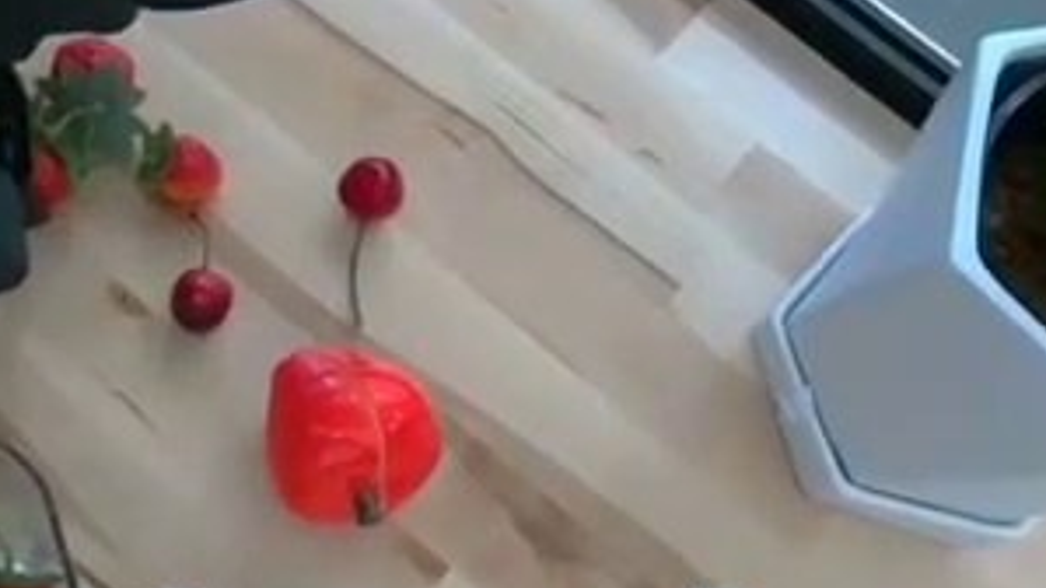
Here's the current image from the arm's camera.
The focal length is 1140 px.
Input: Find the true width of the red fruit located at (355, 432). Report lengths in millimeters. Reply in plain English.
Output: In reality, the red fruit located at (355, 432) is 58 mm wide.
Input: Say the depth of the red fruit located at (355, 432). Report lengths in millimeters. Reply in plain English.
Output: The camera is separated from the red fruit located at (355, 432) by 368 mm.
